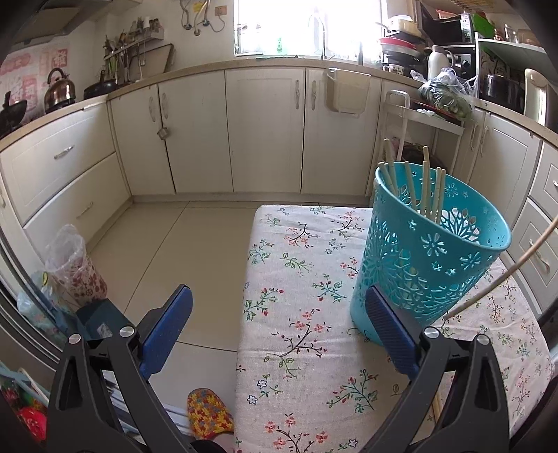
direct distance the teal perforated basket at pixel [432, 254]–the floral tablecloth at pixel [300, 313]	0.166 metres
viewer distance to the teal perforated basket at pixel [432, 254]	0.110 metres
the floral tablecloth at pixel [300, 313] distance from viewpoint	0.235 metres
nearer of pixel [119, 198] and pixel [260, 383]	Pixel [260, 383]
